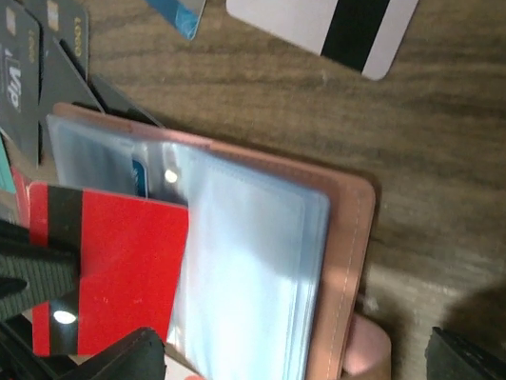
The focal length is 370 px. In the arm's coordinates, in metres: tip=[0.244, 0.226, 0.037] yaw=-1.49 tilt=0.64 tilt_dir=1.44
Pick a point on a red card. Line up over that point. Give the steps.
Red card: at (129, 239)
Going straight down, the gripper lands at: (333, 316)
Offset right in the image ~ -0.080 m
Offset up in the image ~ 0.011 m
Image right, in the arm's axes = (cos(yaw), sin(yaw)) = (cos(-1.49), sin(-1.49)) = (0.081, -0.997)
Image up, in the arm's axes = (-sin(yaw), cos(yaw)) = (0.997, 0.081)
Move = offset right * image right + offset up * image up = -0.080 * (0.081, -0.997) + 0.011 * (0.997, 0.081) = (0.004, 0.081) m
Target = tip + move = (0.244, 0.226) + (0.004, 0.081) = (0.248, 0.307) m
Length of the move = sqrt(0.004**2 + 0.081**2) = 0.081 m
Lined up already (within 0.02 m)? 0.081 >= 0.02, so no
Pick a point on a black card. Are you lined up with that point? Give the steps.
Black card: at (12, 28)
Going straight down, the gripper lands at: (333, 316)
Offset right in the image ~ -0.188 m
Offset up in the image ~ 0.095 m
Image right, in the arm's axes = (cos(yaw), sin(yaw)) = (cos(-1.49), sin(-1.49)) = (0.081, -0.997)
Image up, in the arm's axes = (-sin(yaw), cos(yaw)) = (0.997, 0.081)
Move = offset right * image right + offset up * image up = -0.188 * (0.081, -0.997) + 0.095 * (0.997, 0.081) = (0.079, 0.195) m
Target = tip + move = (0.244, 0.226) + (0.079, 0.195) = (0.323, 0.421) m
Length of the move = sqrt(0.079**2 + 0.195**2) = 0.210 m
Lined up (within 0.02 m)? 0.210 >= 0.02, so no
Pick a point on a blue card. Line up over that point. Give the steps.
Blue card: at (180, 6)
Going straight down, the gripper lands at: (333, 316)
Offset right in the image ~ -0.060 m
Offset up in the image ~ 0.089 m
Image right, in the arm's axes = (cos(yaw), sin(yaw)) = (cos(-1.49), sin(-1.49)) = (0.081, -0.997)
Image up, in the arm's axes = (-sin(yaw), cos(yaw)) = (0.997, 0.081)
Move = offset right * image right + offset up * image up = -0.060 * (0.081, -0.997) + 0.089 * (0.997, 0.081) = (0.084, 0.067) m
Target = tip + move = (0.244, 0.226) + (0.084, 0.067) = (0.328, 0.293) m
Length of the move = sqrt(0.084**2 + 0.067**2) = 0.107 m
Lined up already (within 0.02 m)? 0.107 >= 0.02, so no
